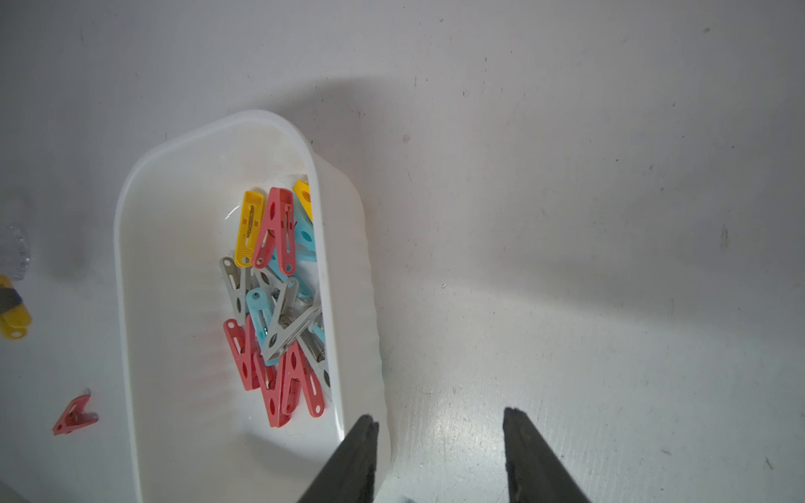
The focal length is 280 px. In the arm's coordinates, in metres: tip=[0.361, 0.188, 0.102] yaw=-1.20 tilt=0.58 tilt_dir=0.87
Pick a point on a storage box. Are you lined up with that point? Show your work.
Storage box: at (126, 261)
Going straight down, the gripper lands at: (458, 349)
Offset right in the image: about -0.210 m
Offset up in the image: about 0.051 m
Image right, in the arm's axes = (cos(yaw), sin(yaw)) = (cos(-1.20), sin(-1.20)) = (0.362, -0.932)
Image up, in the arm's axes = (-sin(yaw), cos(yaw)) = (0.932, 0.362)
Move = offset right * image right + offset up * image up = -0.210 * (0.362, -0.932) + 0.051 * (0.932, 0.362) = (-0.028, 0.214) m
New position = tip + move = (0.361, 0.188) + (-0.028, 0.214) = (0.333, 0.402) m
Distance to move = sqrt((-0.028)^2 + 0.214^2) = 0.216 m
Lined up (within 0.02 m)? 0.216 >= 0.02, so no
